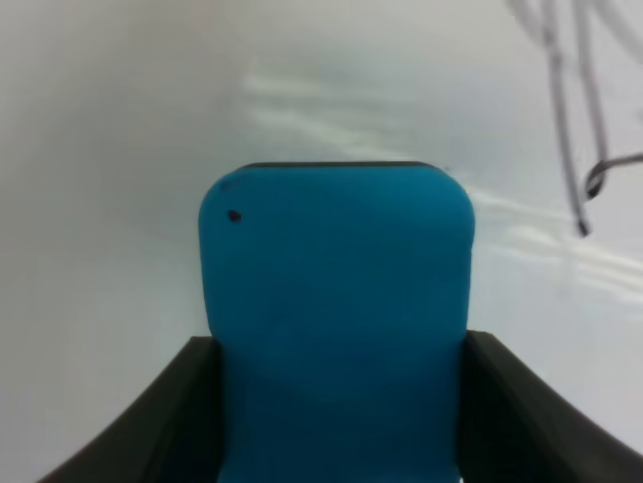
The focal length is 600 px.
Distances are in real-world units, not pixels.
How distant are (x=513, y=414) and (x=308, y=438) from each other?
4.2 centimetres

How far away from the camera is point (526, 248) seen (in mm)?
187

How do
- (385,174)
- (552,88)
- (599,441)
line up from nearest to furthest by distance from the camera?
(599,441)
(385,174)
(552,88)

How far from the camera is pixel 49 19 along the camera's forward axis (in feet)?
0.610

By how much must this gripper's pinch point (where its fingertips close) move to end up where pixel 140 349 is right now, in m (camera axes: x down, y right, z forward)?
(0.002, -0.061, 0.072)

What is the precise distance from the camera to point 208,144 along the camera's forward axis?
0.598 ft

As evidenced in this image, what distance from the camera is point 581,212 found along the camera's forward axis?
18.7 centimetres

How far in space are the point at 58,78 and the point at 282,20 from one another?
69mm

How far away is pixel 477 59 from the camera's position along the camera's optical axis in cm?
17.9

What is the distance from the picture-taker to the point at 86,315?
7.49 inches

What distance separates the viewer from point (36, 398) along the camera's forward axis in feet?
0.634

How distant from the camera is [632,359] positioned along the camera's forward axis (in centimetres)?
19.1

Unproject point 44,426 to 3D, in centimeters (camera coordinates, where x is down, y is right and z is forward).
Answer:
(5.7, -8.7, 19.4)

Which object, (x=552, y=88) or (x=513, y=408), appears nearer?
(x=513, y=408)

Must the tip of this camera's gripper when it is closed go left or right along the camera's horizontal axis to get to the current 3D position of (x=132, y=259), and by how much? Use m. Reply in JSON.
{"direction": "left", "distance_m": 0.063}

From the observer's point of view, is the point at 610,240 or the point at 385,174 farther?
the point at 610,240

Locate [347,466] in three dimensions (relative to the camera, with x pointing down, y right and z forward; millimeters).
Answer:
(42, 5, 117)

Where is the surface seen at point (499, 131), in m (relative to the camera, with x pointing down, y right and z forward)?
(-0.034, 0.054, 0.181)

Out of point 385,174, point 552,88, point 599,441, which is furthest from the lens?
point 552,88

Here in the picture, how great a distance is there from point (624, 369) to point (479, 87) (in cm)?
9.9

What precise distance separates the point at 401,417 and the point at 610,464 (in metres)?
0.045

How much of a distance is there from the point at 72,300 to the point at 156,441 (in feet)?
0.400

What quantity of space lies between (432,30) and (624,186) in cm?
7.4

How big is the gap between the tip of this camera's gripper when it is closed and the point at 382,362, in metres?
0.013

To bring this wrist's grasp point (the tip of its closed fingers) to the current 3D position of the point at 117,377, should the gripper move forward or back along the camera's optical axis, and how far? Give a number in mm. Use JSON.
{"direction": "forward", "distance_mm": 73}

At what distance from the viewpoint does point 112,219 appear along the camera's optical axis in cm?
18.8
